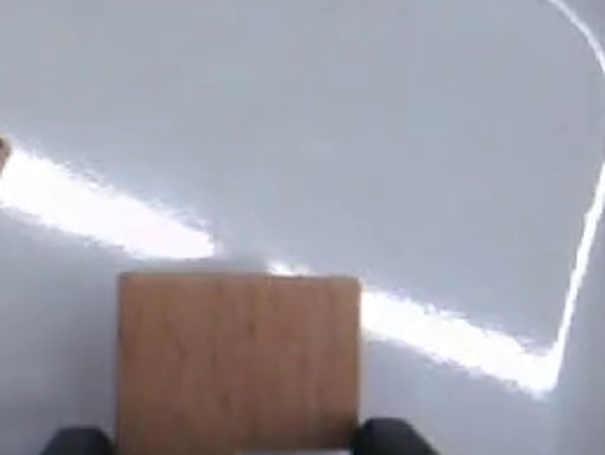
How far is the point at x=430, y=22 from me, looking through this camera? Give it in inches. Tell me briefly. Along the camera's viewing axis, the point at x=430, y=22 is 6.0 in out.
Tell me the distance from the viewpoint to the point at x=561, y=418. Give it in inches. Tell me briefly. The range from the camera to the point at x=561, y=418 is 5.9 in.
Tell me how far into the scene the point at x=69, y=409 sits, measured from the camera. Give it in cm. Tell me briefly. The z-distance from the camera to the point at x=69, y=409 is 14.2 cm.
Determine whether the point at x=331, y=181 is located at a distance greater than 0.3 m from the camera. no
